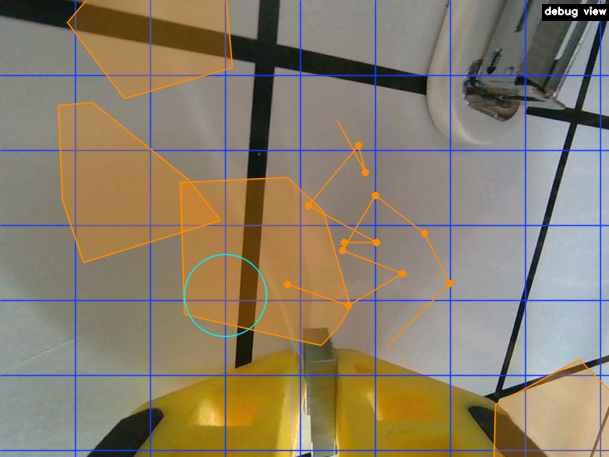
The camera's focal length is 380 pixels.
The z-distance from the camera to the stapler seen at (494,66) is 8 cm.
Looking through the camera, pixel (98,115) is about 6 cm away.
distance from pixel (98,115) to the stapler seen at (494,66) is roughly 8 cm
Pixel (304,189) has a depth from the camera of 8 cm.
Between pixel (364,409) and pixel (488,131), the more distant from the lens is pixel (488,131).
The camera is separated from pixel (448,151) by 9 cm.
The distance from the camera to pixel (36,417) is 7 cm.
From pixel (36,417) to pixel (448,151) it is 10 cm.
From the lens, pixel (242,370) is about 8 cm away.
